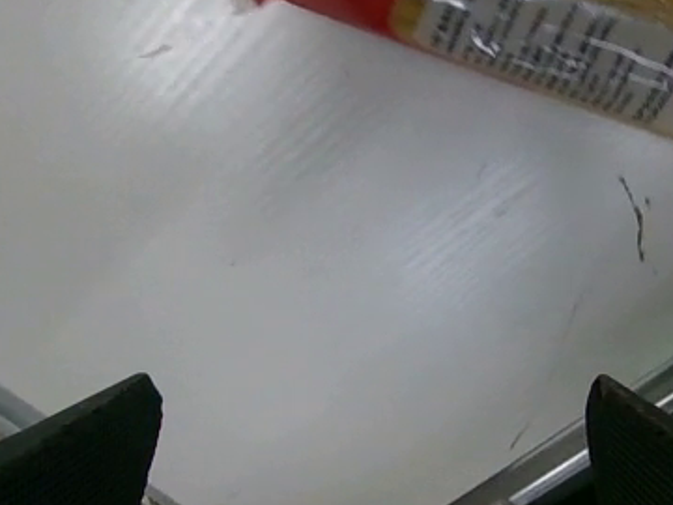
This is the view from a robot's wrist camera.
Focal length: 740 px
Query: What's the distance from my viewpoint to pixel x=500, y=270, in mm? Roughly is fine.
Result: 307 mm
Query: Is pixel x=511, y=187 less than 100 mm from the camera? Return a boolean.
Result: false
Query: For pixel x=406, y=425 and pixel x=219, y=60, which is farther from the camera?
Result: pixel x=406, y=425
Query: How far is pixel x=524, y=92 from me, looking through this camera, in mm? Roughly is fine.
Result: 272 mm
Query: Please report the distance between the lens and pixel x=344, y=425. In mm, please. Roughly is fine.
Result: 352 mm
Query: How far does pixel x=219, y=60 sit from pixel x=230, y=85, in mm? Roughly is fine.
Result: 9 mm
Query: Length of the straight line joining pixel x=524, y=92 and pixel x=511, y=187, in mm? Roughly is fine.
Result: 38 mm
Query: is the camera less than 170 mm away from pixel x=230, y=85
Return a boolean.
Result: false
